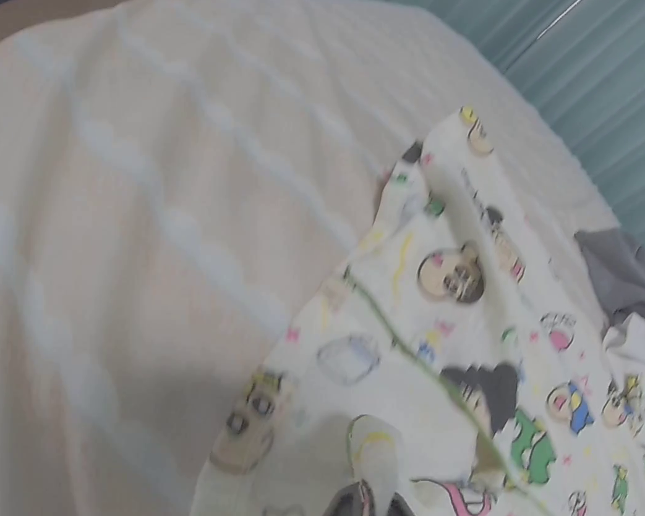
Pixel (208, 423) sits 104 mm from the camera.
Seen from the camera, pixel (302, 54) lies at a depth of 301 mm.
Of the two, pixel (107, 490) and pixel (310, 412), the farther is pixel (310, 412).
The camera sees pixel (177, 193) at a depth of 157 mm.
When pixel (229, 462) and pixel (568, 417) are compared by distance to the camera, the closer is pixel (229, 462).
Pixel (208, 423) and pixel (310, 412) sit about 40 mm from each other.
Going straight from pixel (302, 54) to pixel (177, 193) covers 226 mm.
